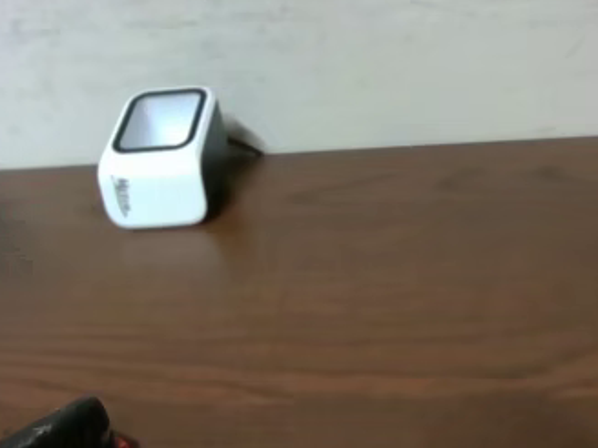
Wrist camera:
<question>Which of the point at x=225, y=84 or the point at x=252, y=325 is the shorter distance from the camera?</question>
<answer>point at x=252, y=325</answer>
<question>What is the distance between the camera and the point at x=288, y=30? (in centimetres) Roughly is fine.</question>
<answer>56</answer>
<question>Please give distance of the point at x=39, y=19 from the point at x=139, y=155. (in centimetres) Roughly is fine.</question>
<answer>21</answer>
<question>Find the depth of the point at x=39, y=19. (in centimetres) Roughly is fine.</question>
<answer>61</answer>
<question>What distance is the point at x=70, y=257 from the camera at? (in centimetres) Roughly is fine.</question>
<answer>51</answer>
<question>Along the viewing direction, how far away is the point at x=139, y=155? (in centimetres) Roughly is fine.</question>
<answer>50</answer>
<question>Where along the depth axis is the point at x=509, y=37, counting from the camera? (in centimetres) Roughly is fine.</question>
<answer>53</answer>
